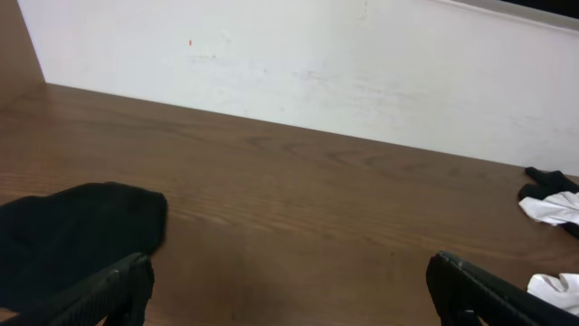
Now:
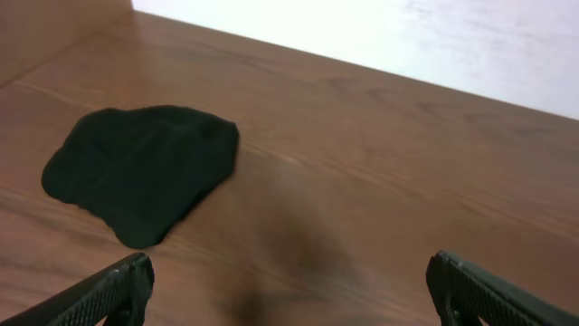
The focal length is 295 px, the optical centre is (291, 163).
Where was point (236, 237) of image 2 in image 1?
[170, 305]
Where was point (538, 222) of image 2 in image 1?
[426, 243]
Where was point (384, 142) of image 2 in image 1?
[301, 192]
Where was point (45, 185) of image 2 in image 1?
out of view
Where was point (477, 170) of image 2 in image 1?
[378, 207]
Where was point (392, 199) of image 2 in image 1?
[310, 244]
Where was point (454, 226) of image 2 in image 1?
[363, 259]
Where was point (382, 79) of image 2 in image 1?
[295, 134]
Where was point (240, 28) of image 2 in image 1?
[161, 96]
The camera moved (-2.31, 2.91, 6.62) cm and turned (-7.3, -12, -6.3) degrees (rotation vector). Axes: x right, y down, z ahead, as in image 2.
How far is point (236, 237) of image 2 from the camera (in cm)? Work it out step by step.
Same point in image 1: (170, 305)
Lens distortion: small
With the camera's turn undone = (170, 305) rotated by (7.3, 12, 6.3) degrees = (230, 245)
Parallax in y = 245 − 237 = 8 px, too small to triangulate
Depth by eye ≈ 36.1 cm
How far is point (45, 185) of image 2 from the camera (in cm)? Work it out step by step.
Same point in image 1: out of view, so can't triangulate
Depth by eye ≈ 36.4 cm
